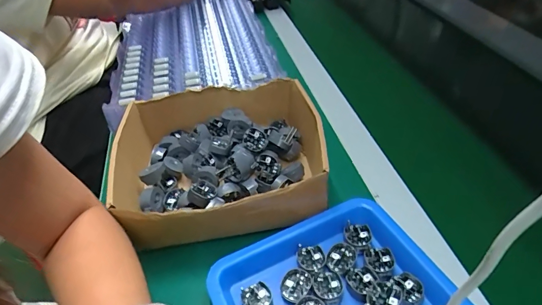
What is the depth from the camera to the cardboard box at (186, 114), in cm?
40.3
